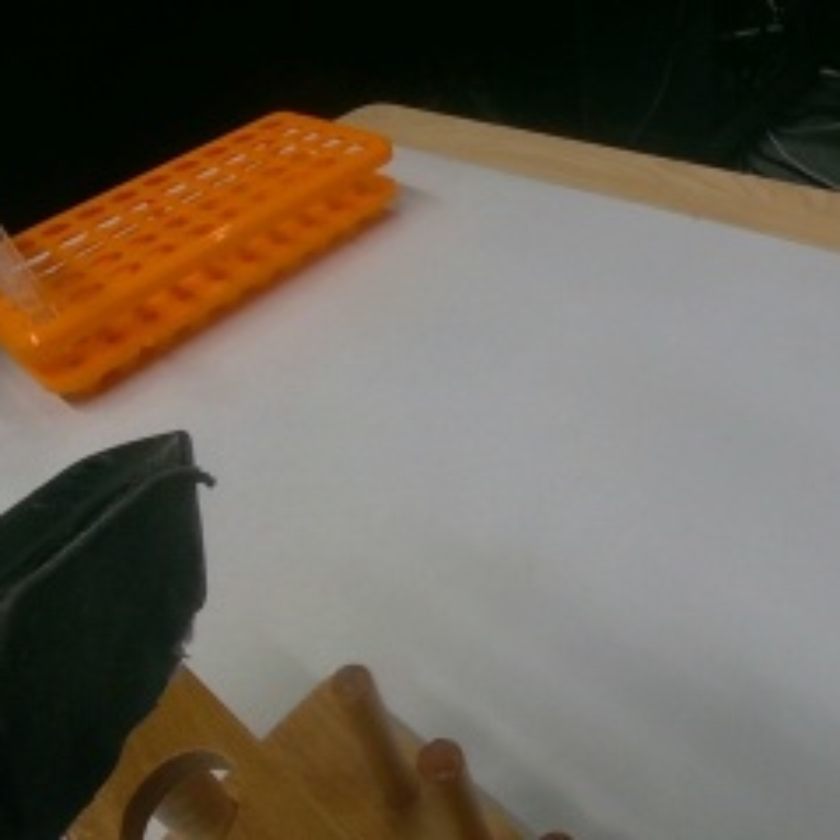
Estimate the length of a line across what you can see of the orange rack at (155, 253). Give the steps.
True size ≈ 24.1 cm
Opposite edges: (5, 347), (360, 129)
Size in the image = √((360 - 5)² + (347 - 129)²) = 417 px
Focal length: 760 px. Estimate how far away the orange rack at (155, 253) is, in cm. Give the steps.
Distance from the camera = focal length × true size / size in the image = 760 × 24.1 / 417 = 43.9 cm
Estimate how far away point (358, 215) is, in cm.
46.6
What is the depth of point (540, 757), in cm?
22.5
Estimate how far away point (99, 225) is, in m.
0.439
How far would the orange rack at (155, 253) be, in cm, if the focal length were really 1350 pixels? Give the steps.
Distance from the camera = focal length × true size / size in the image = 1350 × 24.1 / 417 = 78.0 cm
